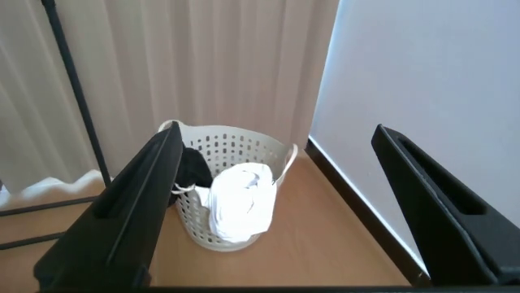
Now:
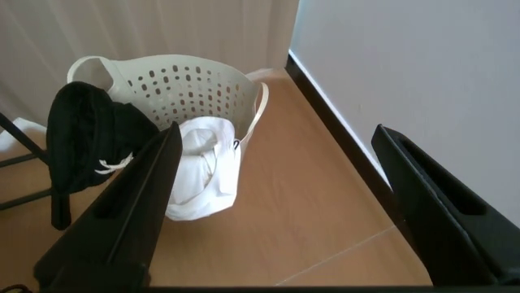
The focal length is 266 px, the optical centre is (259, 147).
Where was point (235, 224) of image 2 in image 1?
[260, 268]
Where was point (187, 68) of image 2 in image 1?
[233, 137]
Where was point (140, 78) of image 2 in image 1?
[199, 140]
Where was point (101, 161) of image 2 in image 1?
[175, 184]
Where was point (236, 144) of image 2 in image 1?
[273, 182]
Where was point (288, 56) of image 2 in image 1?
[307, 140]
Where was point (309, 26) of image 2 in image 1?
[325, 116]
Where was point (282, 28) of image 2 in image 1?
[304, 118]
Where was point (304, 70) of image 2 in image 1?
[321, 150]
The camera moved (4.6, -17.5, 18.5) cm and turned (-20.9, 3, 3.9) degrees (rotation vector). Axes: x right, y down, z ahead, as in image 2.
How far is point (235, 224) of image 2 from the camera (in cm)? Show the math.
In image 1: (260, 268)
Lens distortion: small
Without the rotation = (260, 268) rotated by (20.9, -3, -3.9) degrees = (251, 164)
Disparity in y = 164 - 224 = -60 px
Pixels from centre = 164 - 147 = 17 px
Depth = (focal length × move down - pixels from centre × move ahead) / disparity = (266 × (-17.5) - 17 × 18.5) / (-60) = (-4655 - 314.5) / (-60) = -4969.5 / (-60) = 82.8 cm
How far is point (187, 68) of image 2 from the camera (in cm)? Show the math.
In image 1: (233, 137)
Lens distortion: small
Without the rotation = (233, 137) rotated by (20.9, -3, -3.9) degrees = (212, 36)
Disparity in y = 36 - 68 = -32 px
Pixels from centre = 36 - 147 = -111 px
Depth = (focal length × move down - pixels from centre × move ahead) / disparity = (266 × (-17.5) - (-111) × 18.5) / (-32) = (-4655 - (-2053.5)) / (-32) = -2601.5 / (-32) = 81.3 cm
